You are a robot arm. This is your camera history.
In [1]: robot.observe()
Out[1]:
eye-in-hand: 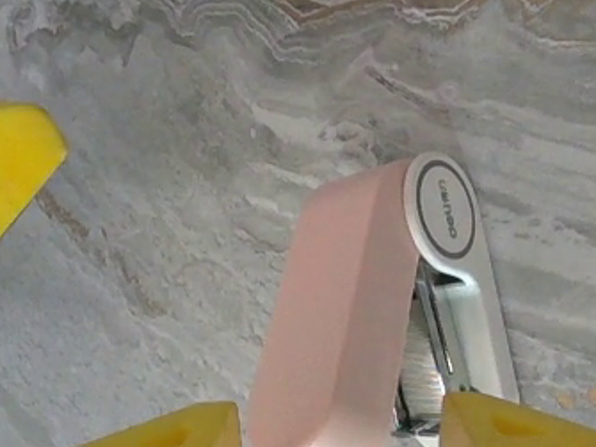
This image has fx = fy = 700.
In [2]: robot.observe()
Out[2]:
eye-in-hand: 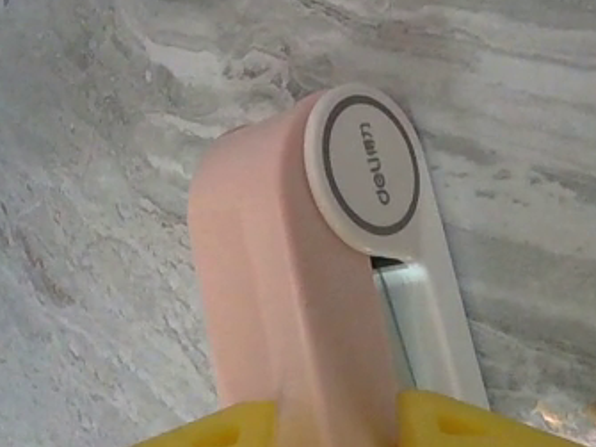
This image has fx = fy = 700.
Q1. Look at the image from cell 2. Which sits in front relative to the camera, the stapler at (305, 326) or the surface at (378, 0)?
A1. stapler at (305, 326)

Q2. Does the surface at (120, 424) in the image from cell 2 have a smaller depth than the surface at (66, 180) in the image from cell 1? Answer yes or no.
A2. Yes

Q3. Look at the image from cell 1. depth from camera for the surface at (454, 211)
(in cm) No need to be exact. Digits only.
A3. 15

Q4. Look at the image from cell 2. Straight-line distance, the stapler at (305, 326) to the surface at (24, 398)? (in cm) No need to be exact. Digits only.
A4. 17

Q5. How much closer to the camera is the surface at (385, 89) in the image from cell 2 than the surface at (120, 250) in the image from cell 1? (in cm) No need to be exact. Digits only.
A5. 14

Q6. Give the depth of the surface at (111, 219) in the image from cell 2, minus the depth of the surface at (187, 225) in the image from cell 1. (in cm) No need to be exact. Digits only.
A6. -5

